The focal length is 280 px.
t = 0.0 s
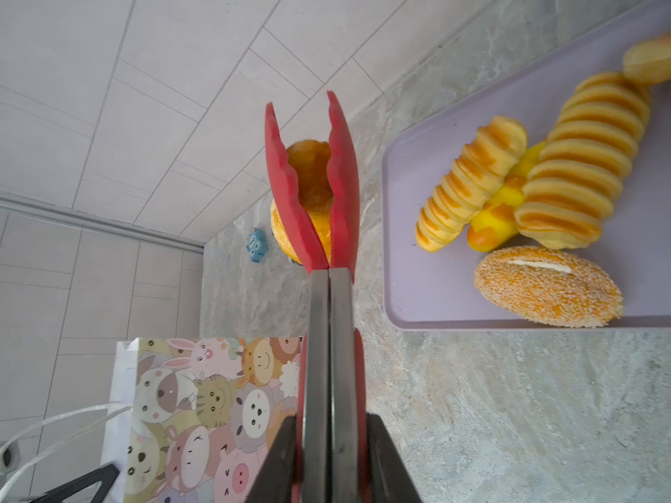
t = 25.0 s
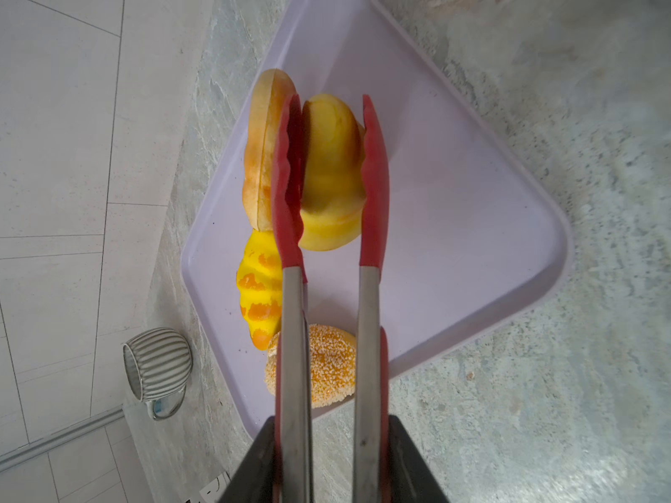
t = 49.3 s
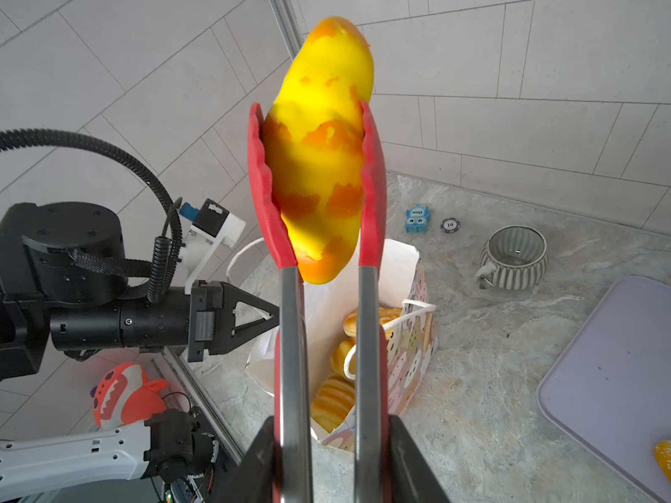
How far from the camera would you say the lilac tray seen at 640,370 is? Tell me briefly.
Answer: Approximately 15.3in.
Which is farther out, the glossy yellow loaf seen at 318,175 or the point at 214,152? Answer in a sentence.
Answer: The point at 214,152 sits farther back.
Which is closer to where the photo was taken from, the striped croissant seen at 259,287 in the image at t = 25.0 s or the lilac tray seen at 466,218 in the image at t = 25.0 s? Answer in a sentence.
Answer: The lilac tray sits closer.
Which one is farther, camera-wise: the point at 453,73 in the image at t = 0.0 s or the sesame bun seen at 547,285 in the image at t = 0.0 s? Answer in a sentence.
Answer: The farther one is the point at 453,73 in the image at t = 0.0 s.
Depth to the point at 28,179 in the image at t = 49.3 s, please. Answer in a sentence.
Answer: I'd estimate 18.9in.
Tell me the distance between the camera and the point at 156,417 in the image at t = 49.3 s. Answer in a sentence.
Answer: I'd estimate 17.4in.
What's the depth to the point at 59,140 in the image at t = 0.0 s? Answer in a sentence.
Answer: That's 21.1in.
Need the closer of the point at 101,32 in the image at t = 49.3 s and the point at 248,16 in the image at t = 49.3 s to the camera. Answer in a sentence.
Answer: It's the point at 101,32 in the image at t = 49.3 s.
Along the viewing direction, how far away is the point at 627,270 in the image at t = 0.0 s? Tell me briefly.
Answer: Maybe 9.6in.
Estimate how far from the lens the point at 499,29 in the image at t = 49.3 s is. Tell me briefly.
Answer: Somewhere near 18.4in.
